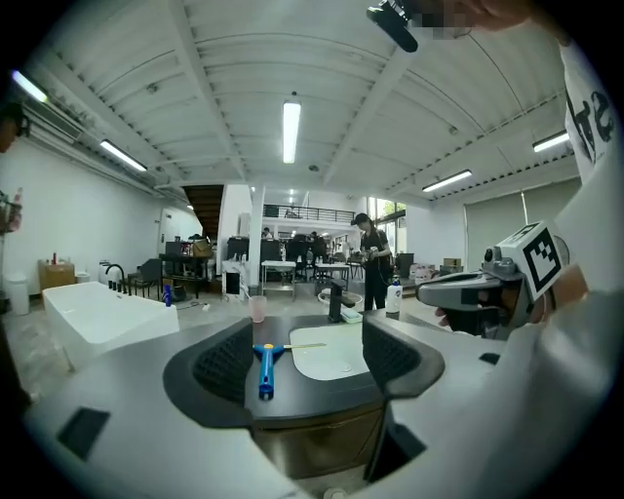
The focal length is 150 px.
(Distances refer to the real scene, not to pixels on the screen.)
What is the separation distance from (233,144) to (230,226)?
240.2cm

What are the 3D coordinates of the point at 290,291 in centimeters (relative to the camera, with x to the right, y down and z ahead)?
(-59.2, 125.4, 399.4)

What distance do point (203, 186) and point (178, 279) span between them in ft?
8.991

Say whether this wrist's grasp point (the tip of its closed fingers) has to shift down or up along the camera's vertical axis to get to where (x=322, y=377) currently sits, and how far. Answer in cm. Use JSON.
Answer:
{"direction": "down", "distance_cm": 31.1}

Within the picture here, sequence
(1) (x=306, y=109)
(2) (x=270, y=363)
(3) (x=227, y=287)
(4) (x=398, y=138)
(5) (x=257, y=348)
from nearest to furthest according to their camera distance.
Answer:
(2) (x=270, y=363) < (5) (x=257, y=348) < (1) (x=306, y=109) < (4) (x=398, y=138) < (3) (x=227, y=287)

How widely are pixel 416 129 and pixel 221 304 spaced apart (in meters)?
4.778

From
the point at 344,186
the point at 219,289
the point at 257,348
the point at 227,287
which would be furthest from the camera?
the point at 344,186

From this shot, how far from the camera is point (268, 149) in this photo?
2.592m

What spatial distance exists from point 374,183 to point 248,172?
11.592 ft

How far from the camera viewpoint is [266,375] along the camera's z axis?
0.295 m

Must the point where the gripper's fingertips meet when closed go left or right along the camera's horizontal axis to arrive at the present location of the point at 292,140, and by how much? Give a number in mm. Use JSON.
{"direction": "left", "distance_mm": 293}

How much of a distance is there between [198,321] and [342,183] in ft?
14.968

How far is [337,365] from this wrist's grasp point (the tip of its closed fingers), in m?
0.421

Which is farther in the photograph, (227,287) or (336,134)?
(227,287)

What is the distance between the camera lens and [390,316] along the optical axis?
2.396ft

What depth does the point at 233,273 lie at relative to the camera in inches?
112.52

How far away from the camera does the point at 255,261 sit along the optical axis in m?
3.420

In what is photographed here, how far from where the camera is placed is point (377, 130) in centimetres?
192.2

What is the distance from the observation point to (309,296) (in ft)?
12.089

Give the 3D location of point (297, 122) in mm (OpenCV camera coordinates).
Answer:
(-170, -1589, 1547)

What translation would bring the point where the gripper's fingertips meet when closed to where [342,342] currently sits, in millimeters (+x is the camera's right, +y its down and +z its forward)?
(114, 319, 400)

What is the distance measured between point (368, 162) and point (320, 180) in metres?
1.390

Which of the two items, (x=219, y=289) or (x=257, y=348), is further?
(x=219, y=289)

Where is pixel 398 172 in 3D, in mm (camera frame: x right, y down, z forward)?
(2141, -1852, 3108)

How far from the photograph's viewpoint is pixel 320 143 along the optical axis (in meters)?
2.430

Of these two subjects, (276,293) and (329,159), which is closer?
(329,159)

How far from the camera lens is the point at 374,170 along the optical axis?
320.9 cm
